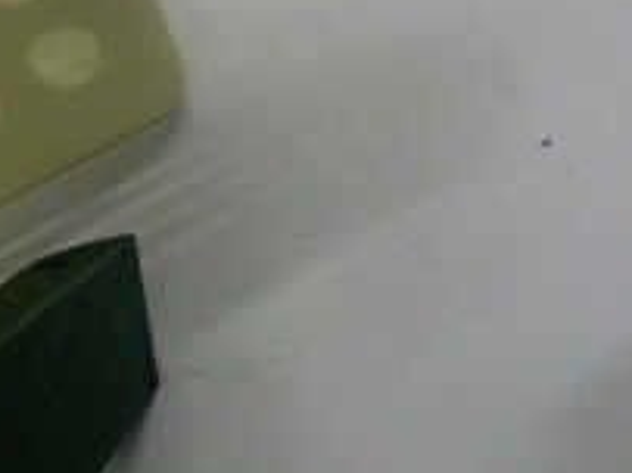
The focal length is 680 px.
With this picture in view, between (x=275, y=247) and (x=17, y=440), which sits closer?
(x=17, y=440)

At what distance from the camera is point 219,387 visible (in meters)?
0.097

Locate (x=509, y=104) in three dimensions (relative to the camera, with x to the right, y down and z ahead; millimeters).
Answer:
(33, -23, 114)

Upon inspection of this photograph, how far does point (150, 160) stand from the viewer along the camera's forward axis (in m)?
0.117

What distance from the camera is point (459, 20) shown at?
124 mm

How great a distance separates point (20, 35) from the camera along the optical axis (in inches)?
3.81

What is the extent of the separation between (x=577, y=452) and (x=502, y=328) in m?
0.020

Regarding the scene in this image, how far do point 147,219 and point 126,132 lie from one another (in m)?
0.016

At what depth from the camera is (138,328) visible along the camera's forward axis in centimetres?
8.8

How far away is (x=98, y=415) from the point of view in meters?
0.079

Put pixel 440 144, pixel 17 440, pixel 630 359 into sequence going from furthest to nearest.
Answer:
1. pixel 440 144
2. pixel 630 359
3. pixel 17 440

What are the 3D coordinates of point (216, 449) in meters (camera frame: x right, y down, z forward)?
(-0.013, 0.029, 0.093)

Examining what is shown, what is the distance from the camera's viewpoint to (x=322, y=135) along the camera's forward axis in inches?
4.54

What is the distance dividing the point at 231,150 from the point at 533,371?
60 mm

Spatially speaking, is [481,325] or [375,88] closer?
[481,325]

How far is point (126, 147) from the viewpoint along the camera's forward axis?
119mm

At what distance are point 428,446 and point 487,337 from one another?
0.018 metres

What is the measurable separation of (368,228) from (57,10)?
0.051m

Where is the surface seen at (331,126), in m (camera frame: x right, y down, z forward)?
(0.003, -0.018, 0.116)

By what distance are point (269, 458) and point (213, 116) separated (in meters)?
0.058

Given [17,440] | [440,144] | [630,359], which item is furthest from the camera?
[440,144]

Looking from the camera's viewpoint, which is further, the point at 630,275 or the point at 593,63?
the point at 593,63

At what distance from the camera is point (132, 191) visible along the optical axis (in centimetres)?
11.4
